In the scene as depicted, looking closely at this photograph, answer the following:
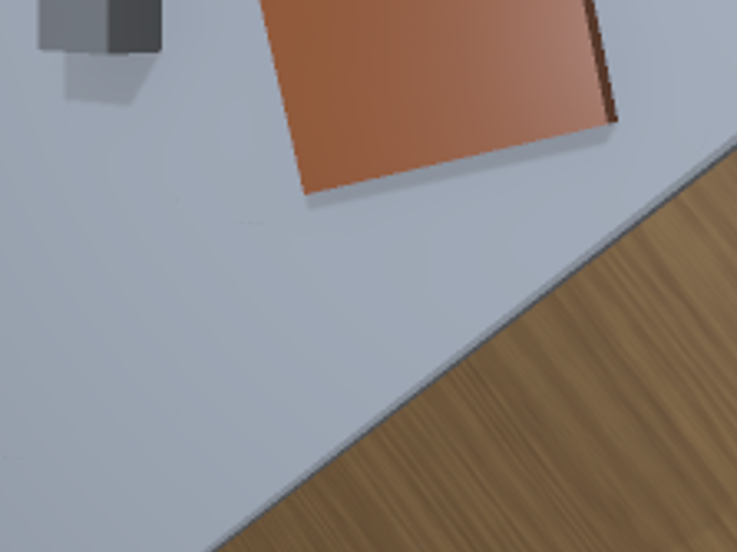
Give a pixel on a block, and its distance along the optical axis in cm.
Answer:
[100,4], 40.5 cm

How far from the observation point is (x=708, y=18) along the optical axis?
1.146 feet

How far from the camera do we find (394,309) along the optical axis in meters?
0.410

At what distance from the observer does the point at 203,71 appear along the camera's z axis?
428 millimetres

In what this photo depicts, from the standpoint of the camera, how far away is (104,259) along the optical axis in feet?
1.523

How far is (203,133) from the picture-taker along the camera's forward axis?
432 millimetres
